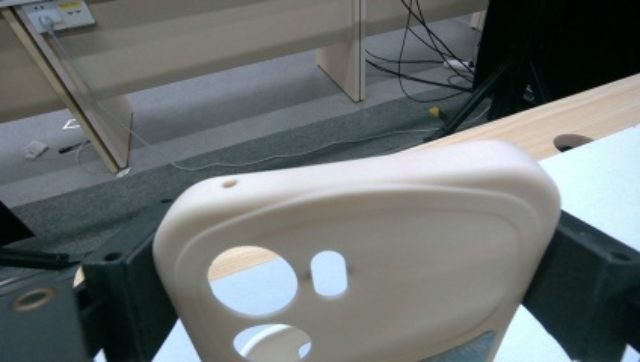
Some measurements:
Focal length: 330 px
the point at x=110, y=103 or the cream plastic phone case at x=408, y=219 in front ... The cream plastic phone case at x=408, y=219
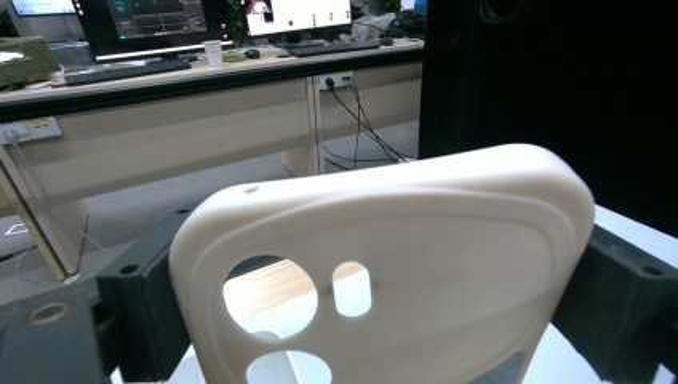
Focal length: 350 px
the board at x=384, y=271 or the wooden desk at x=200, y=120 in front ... The board
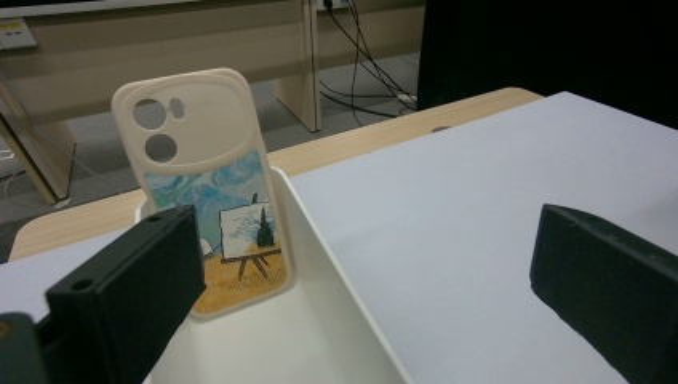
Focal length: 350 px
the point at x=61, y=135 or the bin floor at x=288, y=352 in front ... The bin floor at x=288, y=352
